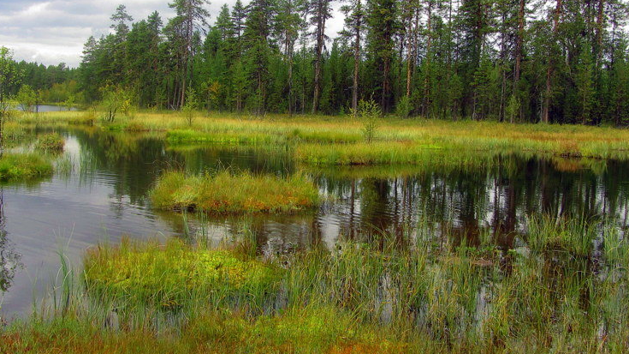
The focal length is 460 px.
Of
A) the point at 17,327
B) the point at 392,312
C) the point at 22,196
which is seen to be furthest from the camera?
the point at 22,196

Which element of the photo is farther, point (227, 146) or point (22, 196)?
point (227, 146)

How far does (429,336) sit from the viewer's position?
5.67 metres

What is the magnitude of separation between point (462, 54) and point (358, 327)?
2206 inches

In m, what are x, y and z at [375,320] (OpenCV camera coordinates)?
(0.78, 1.81, 6.00)

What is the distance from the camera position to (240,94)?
52435mm

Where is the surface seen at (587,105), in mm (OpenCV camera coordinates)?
(25591, -6674, 42825)

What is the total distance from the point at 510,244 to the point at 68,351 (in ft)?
29.9

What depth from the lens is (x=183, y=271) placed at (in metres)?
7.12

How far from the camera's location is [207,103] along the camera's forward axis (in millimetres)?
61060

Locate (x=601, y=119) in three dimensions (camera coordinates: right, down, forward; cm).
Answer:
(2892, -580, 4613)

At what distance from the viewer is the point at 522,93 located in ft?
148

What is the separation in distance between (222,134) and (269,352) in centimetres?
2922

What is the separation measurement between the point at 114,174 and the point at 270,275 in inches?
511

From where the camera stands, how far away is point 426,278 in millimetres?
7208

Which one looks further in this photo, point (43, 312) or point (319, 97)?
point (319, 97)

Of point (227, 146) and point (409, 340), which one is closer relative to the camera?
point (409, 340)

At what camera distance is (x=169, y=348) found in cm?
476

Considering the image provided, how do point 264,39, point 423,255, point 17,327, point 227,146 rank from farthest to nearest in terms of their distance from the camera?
1. point 264,39
2. point 227,146
3. point 423,255
4. point 17,327

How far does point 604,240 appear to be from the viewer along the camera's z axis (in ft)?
33.7

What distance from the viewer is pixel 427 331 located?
20.0 feet

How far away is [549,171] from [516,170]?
5.51 feet

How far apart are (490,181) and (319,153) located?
836cm
